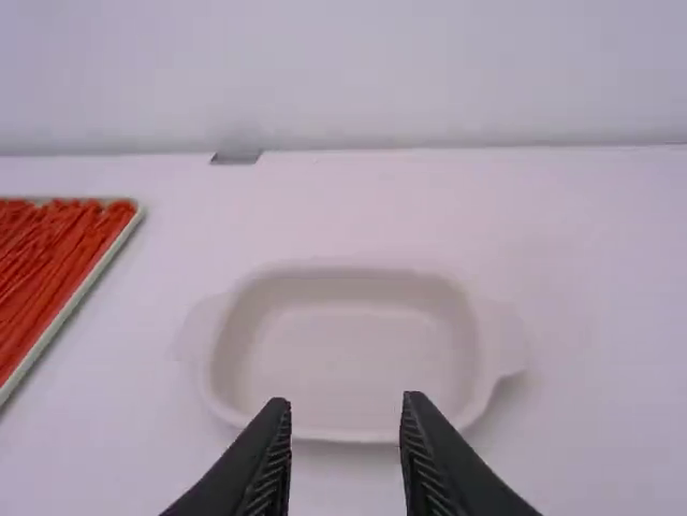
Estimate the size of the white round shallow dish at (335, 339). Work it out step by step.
Real size ≈ 22.0 cm
Edges: (194, 347), (524, 360)
Apparent size = √((524 - 194)² + (360 - 347)²) = 330 px
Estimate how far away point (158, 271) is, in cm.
41.2
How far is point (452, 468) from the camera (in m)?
0.067
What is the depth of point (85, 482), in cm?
27.2
